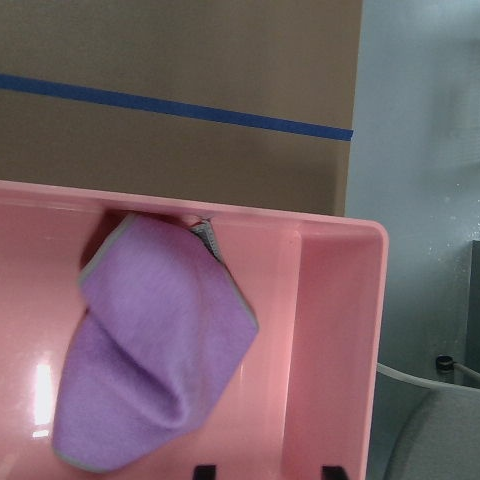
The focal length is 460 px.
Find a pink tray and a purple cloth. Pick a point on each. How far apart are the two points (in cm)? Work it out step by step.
Pink tray: pixel (0, 249), depth ≈ 32.1 cm
Purple cloth: pixel (166, 332), depth ≈ 31.4 cm
Offset in the image plane ≈ 12.9 cm
Depth offset = 32.1 − 31.4 = 0.7 cm
Distance = √(offset in the image plane² + depth offset²) = √(12.9² + 0.7²) = 12.9 cm
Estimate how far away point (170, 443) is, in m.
0.369
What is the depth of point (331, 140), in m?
0.403
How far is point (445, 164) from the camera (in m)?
1.478
